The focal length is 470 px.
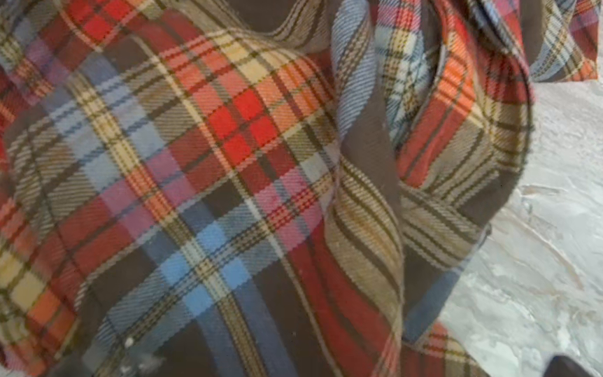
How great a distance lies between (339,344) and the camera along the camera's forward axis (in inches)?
5.18

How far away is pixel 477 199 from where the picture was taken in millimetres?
165

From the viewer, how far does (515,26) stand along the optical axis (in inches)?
6.47

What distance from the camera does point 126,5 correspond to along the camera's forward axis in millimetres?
171

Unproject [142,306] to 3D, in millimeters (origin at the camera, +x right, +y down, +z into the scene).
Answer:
(-45, 30, 142)

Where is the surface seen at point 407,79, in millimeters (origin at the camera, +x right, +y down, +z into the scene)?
(35, -34, 150)

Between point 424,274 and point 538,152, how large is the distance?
0.454ft

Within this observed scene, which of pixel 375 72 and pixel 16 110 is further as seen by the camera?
pixel 16 110

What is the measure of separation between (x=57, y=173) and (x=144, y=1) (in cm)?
8.0

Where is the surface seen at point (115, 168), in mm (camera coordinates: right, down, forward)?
(-50, -6, 129)

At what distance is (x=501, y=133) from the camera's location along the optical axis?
0.16 metres

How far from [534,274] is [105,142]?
0.647 feet

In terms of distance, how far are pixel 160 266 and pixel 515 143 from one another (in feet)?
0.40

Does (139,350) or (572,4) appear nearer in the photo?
(139,350)

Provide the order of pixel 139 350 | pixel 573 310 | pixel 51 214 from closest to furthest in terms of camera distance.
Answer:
pixel 51 214
pixel 139 350
pixel 573 310

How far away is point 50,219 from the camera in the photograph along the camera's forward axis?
0.13 meters

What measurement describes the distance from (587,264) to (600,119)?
104mm

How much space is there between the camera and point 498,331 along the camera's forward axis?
21.1 centimetres

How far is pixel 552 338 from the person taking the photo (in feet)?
0.70

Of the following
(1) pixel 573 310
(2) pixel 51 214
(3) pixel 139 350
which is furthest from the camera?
(1) pixel 573 310

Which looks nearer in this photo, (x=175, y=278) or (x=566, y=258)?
(x=175, y=278)

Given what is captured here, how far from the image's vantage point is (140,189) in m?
0.13

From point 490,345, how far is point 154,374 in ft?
0.45
